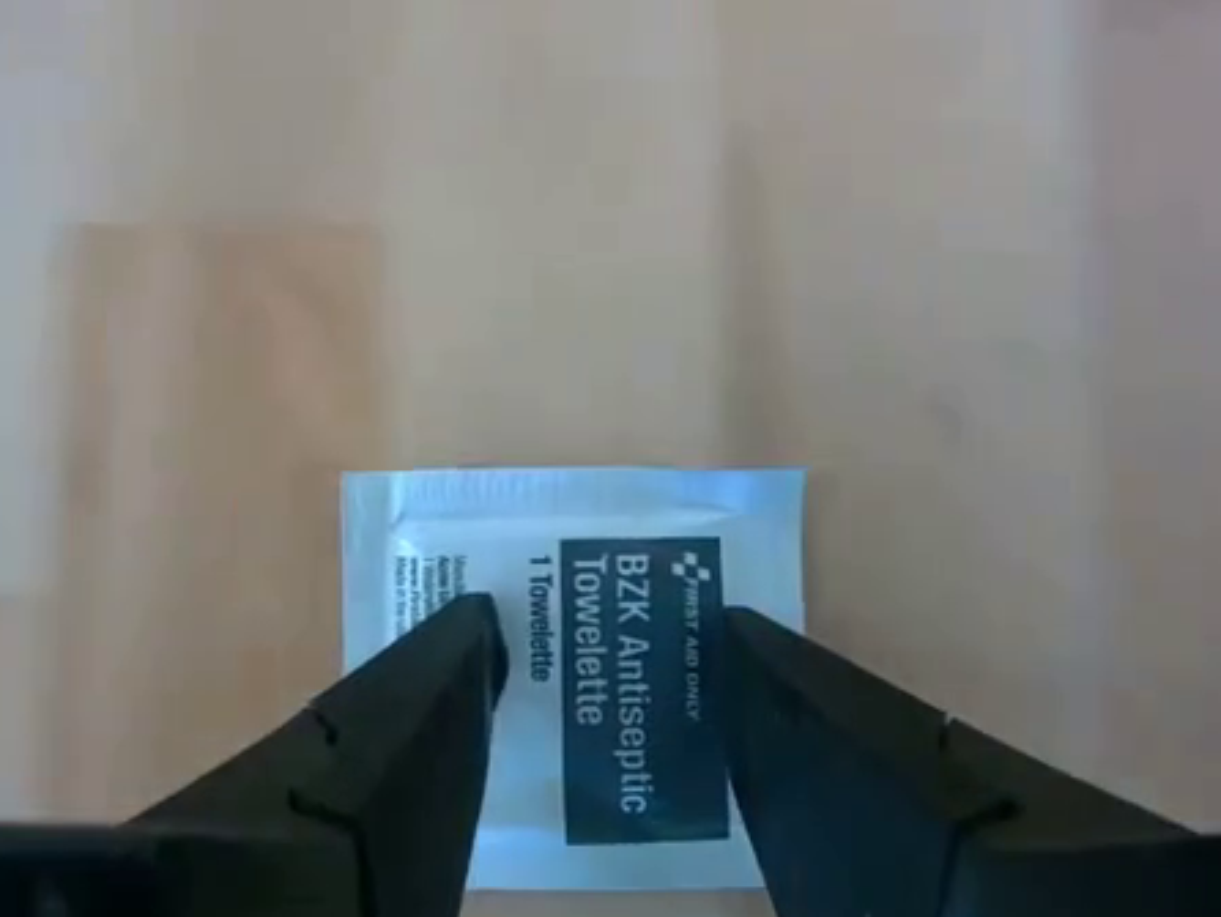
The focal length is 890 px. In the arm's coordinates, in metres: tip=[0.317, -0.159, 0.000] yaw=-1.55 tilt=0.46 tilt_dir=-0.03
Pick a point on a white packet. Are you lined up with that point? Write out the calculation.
White packet: pixel (606, 551)
Spot straight below the gripper: (590, 644)
Error right in the image ~ 0.001 m
Error up in the image ~ 0.011 m
Image right, in the arm's axes = (cos(yaw), sin(yaw)) = (cos(-1.55), sin(-1.55)) = (0.021, -1.000)
Image up, in the arm's axes = (-sin(yaw), cos(yaw)) = (1.000, 0.021)
Move = error right * image right + error up * image up = 0.001 * (0.021, -1.000) + 0.011 * (1.000, 0.021) = (0.011, -0.001) m
Goal = tip + move = (0.317, -0.159) + (0.011, -0.001) = (0.328, -0.160) m
Length of the move = sqrt(0.011**2 + (-0.001)**2) = 0.011 m
Lined up (within 0.02 m)? 0.011 < 0.02, so yes
